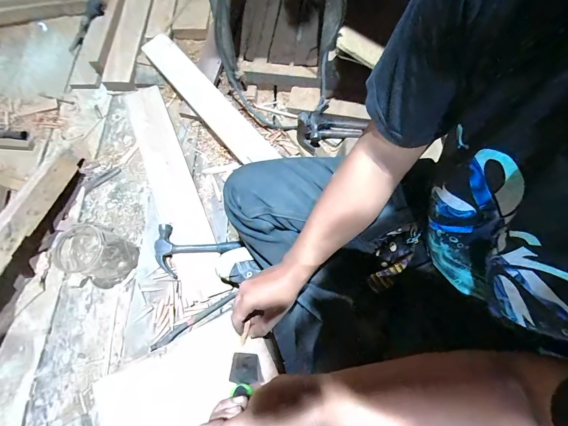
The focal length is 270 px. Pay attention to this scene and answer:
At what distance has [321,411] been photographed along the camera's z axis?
257mm

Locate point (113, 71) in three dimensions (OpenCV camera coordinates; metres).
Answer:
(-0.564, -0.469, 0.881)

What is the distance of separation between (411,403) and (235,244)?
490 millimetres

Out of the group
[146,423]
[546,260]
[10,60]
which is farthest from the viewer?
[10,60]

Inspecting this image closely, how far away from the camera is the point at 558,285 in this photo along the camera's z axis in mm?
198

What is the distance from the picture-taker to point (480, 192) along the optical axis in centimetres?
25.0

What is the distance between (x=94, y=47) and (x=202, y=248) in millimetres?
941

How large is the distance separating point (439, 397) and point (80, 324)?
74.3 centimetres

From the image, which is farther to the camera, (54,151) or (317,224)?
(54,151)

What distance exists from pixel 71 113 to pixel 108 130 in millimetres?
147

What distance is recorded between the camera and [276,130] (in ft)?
2.61

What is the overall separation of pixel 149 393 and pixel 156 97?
2.522 feet

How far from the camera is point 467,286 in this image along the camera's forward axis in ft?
1.11

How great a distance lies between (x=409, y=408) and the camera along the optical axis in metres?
0.26

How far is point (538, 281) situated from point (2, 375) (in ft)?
3.23

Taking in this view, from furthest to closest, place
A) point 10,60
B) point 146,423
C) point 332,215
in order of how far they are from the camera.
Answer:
1. point 10,60
2. point 146,423
3. point 332,215

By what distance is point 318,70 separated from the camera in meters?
0.75

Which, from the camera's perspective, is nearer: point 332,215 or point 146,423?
point 332,215

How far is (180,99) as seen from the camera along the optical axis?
2.767ft

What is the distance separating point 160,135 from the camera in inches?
31.05

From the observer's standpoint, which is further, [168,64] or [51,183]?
[168,64]

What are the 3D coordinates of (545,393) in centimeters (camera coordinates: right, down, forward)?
(21.5, 14.8, 23.1)

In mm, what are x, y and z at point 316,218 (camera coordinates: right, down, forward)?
(48, 8, 411)
